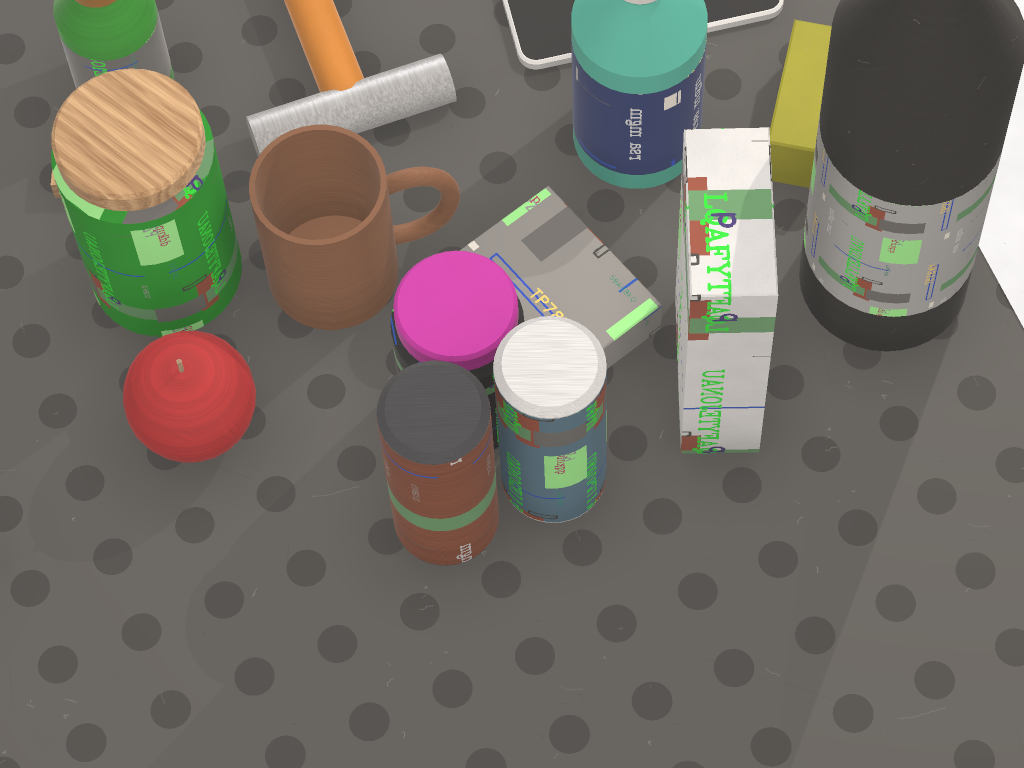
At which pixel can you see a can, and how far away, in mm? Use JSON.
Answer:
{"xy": [439, 461], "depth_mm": 1331}

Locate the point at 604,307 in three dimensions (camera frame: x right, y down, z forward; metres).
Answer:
(0.047, -0.039, 1.478)

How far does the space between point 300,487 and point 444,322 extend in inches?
5.61

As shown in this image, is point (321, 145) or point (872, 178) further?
point (321, 145)

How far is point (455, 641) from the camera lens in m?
1.43

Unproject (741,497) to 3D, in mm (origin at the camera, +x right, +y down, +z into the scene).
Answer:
(116, 57, 1461)

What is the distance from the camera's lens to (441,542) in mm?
1418

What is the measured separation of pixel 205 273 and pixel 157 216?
0.08 meters

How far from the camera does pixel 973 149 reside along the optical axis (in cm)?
131.7

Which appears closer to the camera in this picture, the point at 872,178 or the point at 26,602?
the point at 872,178

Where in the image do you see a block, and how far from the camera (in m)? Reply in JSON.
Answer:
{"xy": [799, 104], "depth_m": 1.512}

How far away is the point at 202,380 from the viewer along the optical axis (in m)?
1.43

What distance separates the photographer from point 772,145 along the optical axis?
1.50 metres

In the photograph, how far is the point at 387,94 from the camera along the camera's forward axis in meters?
1.54

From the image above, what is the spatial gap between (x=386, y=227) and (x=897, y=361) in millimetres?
273

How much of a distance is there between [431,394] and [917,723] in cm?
29.2

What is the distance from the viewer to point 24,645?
1438 mm

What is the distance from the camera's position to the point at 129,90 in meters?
1.40

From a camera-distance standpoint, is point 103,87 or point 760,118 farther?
point 760,118
